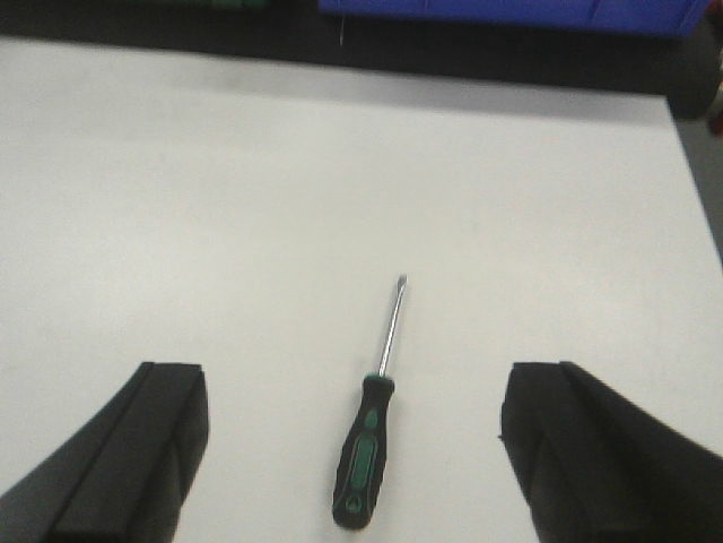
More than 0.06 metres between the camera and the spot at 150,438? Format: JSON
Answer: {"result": true}
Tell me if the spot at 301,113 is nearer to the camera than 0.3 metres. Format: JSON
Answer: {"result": false}
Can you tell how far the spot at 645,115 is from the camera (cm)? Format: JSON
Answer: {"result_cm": 63.2}
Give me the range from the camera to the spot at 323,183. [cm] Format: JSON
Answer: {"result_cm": 55.9}
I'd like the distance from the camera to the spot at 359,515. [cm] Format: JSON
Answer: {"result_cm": 36.0}
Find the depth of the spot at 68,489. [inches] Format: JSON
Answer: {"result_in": 3.0}
